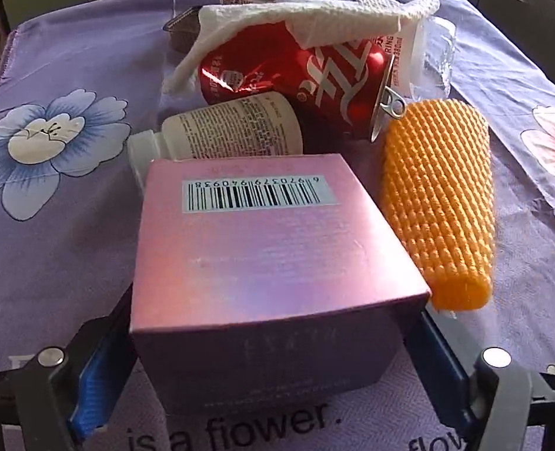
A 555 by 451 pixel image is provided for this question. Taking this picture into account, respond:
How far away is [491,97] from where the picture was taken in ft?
0.91

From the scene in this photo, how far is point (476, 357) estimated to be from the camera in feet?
0.24

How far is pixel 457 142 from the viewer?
0.19 m

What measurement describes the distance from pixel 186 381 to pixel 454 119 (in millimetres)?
202

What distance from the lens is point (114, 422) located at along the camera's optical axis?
0.12 metres

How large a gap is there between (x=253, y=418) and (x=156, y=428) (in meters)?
0.04

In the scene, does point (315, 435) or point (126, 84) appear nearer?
point (315, 435)

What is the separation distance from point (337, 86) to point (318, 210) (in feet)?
0.31

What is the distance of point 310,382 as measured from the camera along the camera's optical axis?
10.7 centimetres

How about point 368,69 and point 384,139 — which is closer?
point 368,69

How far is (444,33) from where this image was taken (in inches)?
8.15

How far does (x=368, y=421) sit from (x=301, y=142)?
134mm

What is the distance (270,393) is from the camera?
0.11 m

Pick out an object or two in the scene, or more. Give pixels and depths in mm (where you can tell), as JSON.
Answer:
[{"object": "paper towel", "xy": [317, 18], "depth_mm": 155}, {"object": "white bottle", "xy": [229, 130], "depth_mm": 165}, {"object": "purple flowered tablecloth", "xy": [53, 253], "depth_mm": 167}, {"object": "dented red can", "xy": [306, 77], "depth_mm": 175}, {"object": "clear plastic bottle", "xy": [432, 59]}, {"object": "pink box", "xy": [270, 241], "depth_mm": 95}]

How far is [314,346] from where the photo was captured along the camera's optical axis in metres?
0.09

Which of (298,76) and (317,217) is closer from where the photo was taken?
(317,217)

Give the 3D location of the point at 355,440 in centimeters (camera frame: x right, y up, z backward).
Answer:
(3.1, -8.6, -12.3)

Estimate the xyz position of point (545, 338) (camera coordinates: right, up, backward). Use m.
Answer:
(0.139, -0.063, -0.143)
